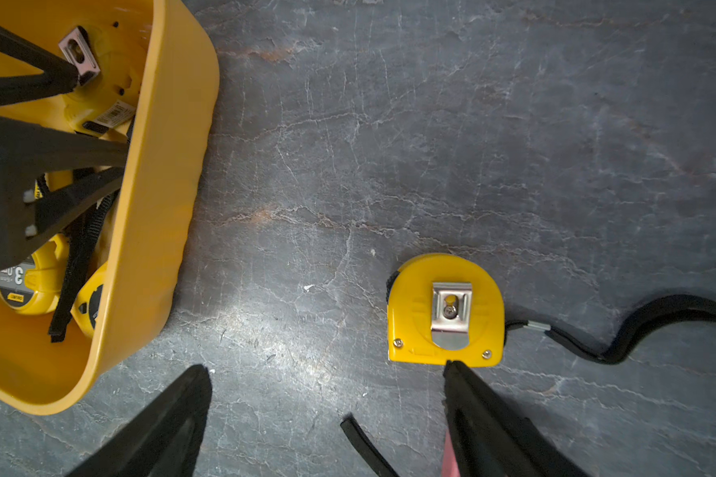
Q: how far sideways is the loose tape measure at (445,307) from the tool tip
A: 6.2 centimetres right
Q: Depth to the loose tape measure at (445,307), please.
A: ~13.9 centimetres
